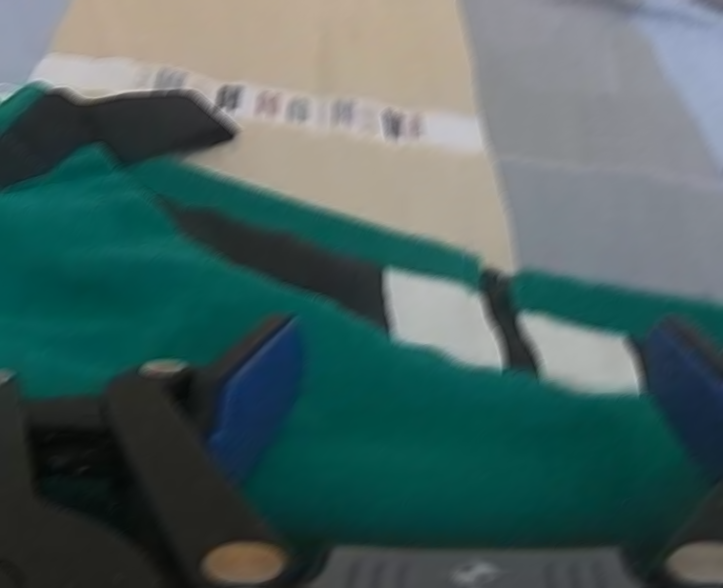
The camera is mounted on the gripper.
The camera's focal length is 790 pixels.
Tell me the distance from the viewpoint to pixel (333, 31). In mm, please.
about 460mm

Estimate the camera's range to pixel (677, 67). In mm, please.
about 557mm

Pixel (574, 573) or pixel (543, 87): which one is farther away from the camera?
pixel (543, 87)

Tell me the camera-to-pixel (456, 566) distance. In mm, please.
about 65mm

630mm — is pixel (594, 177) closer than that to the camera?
yes

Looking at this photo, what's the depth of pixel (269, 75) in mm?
about 419mm

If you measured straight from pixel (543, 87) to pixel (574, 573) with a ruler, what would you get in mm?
about 458mm

